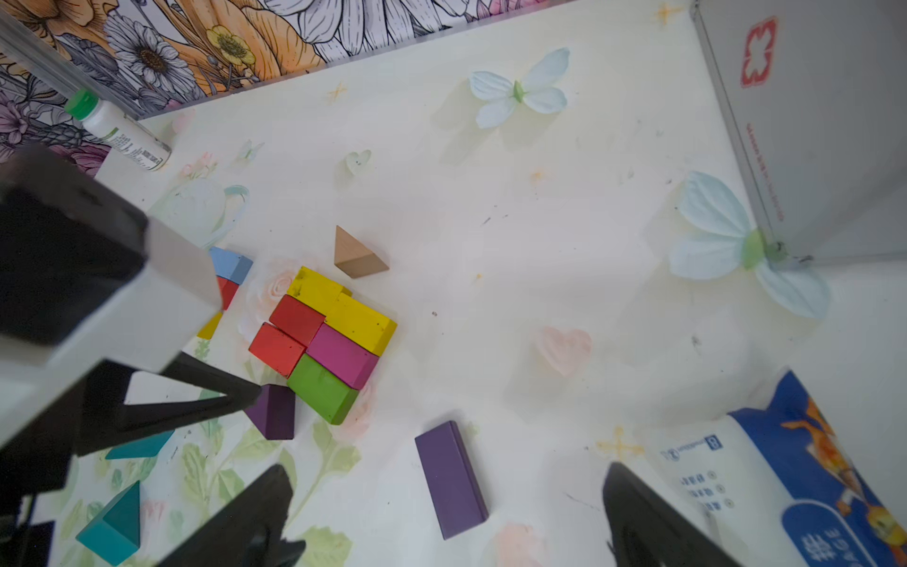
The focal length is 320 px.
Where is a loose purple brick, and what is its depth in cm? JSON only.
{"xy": [448, 478], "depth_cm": 21.0}
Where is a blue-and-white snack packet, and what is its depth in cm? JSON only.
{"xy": [785, 490], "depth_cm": 14.1}
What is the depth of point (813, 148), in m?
0.171
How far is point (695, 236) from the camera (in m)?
0.227
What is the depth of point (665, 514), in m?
0.072
